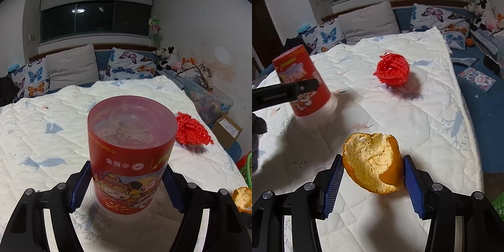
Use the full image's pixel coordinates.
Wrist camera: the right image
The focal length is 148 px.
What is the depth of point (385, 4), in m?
1.106
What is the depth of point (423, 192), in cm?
7.1
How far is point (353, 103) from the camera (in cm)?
25.4
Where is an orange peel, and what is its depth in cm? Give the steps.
Location: (371, 162)
Edge pixels: (372, 133), (372, 192)
Size in pixels = 192 - 133 = 59 px
True size ≈ 4.7 cm
Depth = focal length × true size / size in pixels = 148 × 4.7 / 59 = 11.8 cm
